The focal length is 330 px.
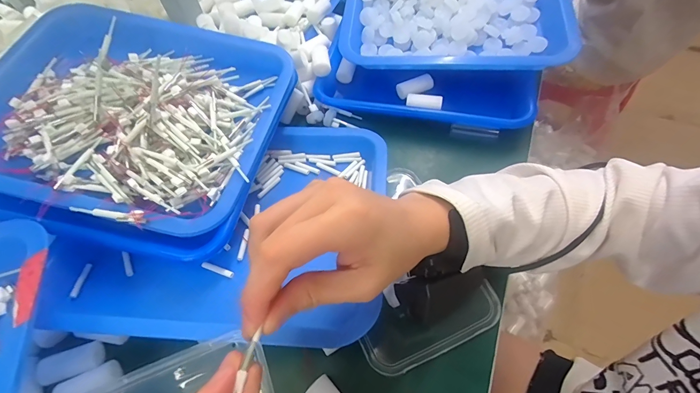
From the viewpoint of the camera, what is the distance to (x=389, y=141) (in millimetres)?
383

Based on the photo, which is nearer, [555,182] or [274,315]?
[274,315]

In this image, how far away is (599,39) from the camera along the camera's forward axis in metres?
0.714

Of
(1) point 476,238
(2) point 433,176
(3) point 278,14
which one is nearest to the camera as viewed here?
(1) point 476,238

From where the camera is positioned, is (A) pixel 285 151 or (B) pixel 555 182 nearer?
(B) pixel 555 182

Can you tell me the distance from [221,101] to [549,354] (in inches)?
21.43

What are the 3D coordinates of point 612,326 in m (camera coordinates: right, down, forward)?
(0.684, 0.340, 0.865)

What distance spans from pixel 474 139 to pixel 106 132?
364 millimetres

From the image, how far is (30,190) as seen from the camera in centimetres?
27.5

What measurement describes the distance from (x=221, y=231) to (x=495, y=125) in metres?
0.292

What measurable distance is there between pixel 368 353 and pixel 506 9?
42.1 cm

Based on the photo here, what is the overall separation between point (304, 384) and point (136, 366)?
13.9 cm

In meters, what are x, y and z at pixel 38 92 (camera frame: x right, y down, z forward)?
(-0.290, -0.097, 0.310)

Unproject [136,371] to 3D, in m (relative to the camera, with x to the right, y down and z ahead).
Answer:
(-0.170, 0.140, 0.266)

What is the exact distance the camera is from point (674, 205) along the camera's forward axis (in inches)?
8.97

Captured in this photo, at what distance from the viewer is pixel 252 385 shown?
15.0 centimetres

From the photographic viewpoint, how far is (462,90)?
391 millimetres

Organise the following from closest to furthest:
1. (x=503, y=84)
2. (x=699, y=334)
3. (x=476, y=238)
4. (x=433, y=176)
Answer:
(x=476, y=238)
(x=699, y=334)
(x=433, y=176)
(x=503, y=84)

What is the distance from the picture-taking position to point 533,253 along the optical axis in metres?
0.264

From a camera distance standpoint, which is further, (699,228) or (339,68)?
(339,68)

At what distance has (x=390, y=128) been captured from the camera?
390mm

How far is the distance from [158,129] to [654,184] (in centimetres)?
40.6

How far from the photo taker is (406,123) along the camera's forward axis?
388 mm
